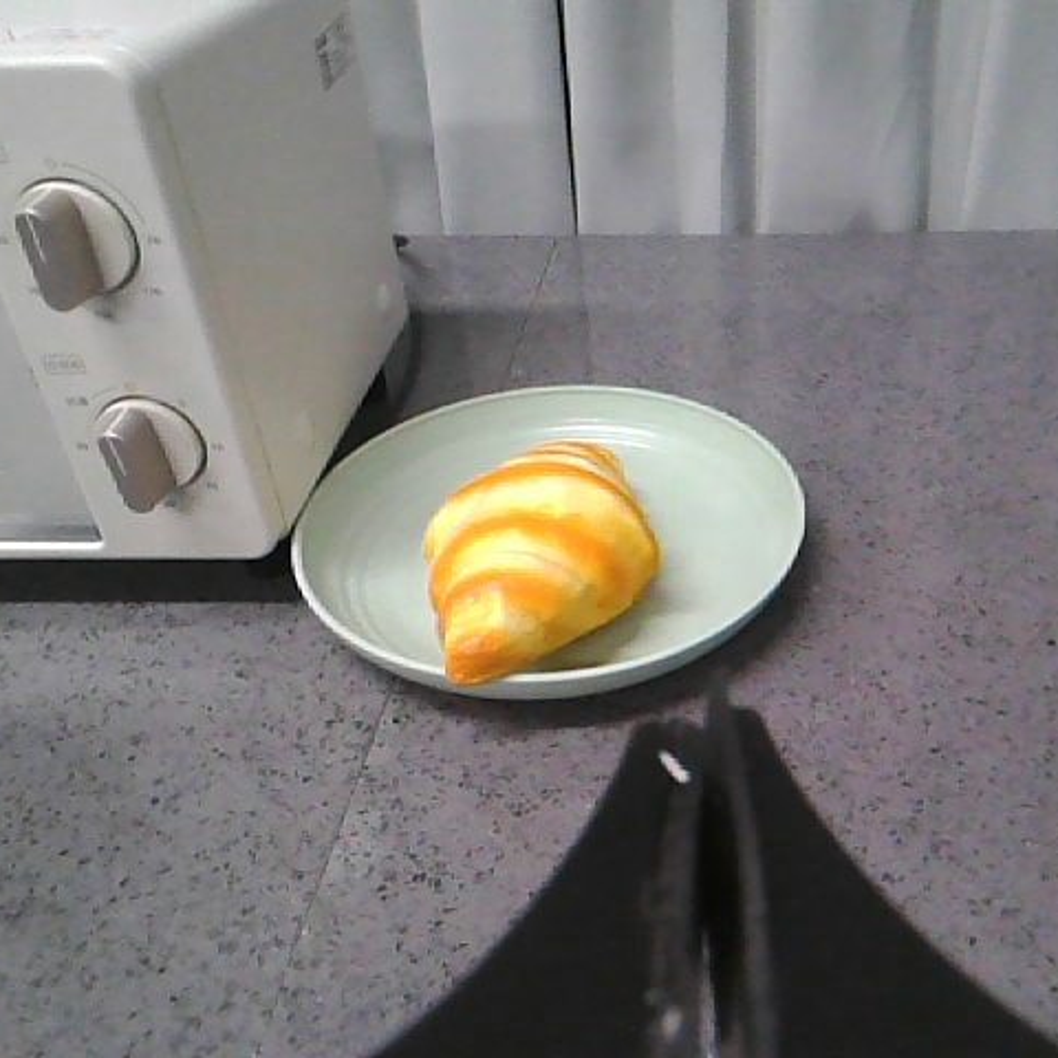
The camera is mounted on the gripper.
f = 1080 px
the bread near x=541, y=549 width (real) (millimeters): 78
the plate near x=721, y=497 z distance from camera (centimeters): 45.6
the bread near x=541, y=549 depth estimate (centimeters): 35.6
